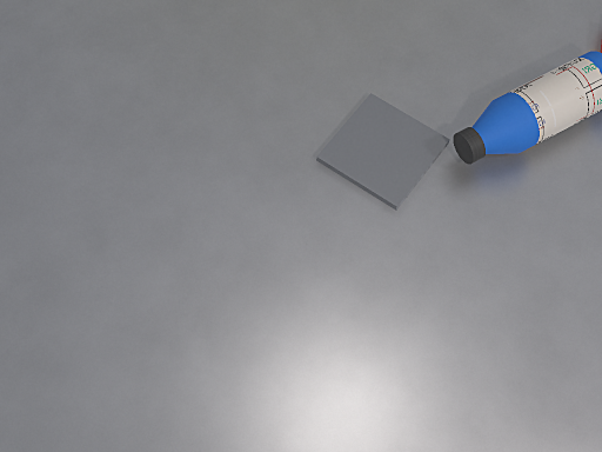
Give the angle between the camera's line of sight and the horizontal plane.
62°

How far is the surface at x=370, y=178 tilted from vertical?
90°

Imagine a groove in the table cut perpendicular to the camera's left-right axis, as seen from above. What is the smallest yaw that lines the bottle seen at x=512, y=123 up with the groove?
60°

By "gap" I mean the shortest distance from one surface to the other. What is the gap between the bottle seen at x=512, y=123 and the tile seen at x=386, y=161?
13mm

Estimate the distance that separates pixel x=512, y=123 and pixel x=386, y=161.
114mm

